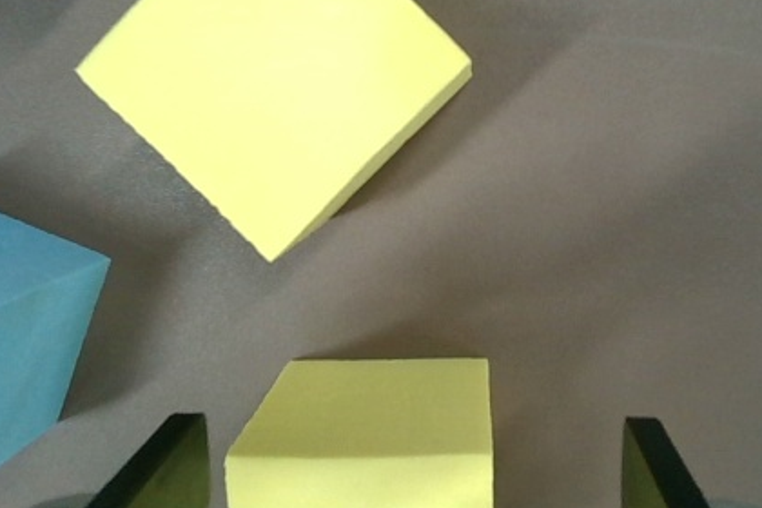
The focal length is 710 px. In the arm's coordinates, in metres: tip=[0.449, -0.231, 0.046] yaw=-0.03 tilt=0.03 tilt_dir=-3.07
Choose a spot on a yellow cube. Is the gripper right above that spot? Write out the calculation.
Yellow cube: at (361, 492)
Where the gripper would land: (415, 456)
Gap right in the image ≈ -0.011 m
Gap up in the image ≈ -0.005 m
Image right, in the arm's axes = (cos(yaw), sin(yaw)) = (cos(-0.03), sin(-0.03)) = (1.000, -0.030)
Image up, in the arm's axes = (-sin(yaw), cos(yaw)) = (0.030, 1.000)
Move = gap right × image right + gap up × image up = -0.011 × (1.000, -0.030) + (-0.005) × (0.030, 1.000) = (-0.011, -0.005) m
Target = tip + move = (0.449, -0.231) + (-0.011, -0.005) = (0.438, -0.236) m
Length of the move = √((-0.011)² + (-0.005)²) = 0.012 m
Lined up (within 0.02 m)? 0.012 < 0.02, so yes
